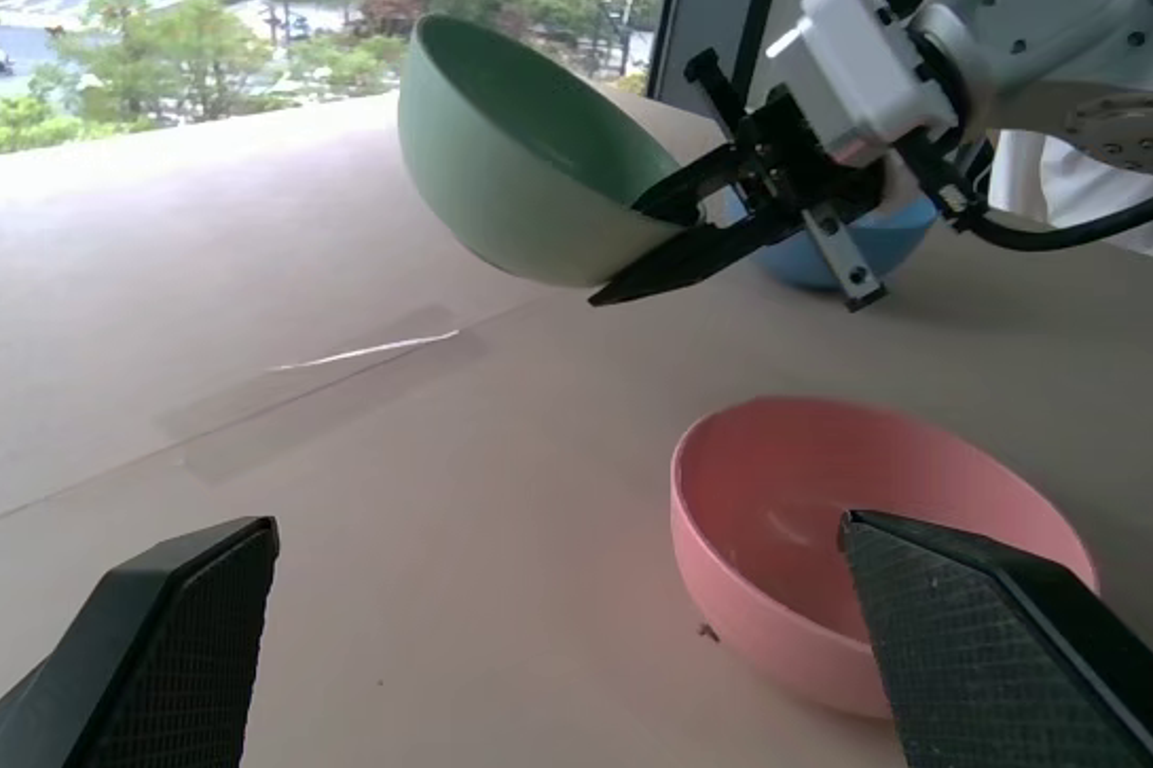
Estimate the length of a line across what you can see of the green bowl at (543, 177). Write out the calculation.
Actual span ≈ 10.7 cm
Edge pixels: (402, 84), (650, 249)
Span in pixels = √((650 − 402)² + (249 − 84)²) = 298 px
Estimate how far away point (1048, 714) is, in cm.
6.6
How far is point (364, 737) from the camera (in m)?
0.249
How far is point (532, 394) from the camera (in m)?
0.405
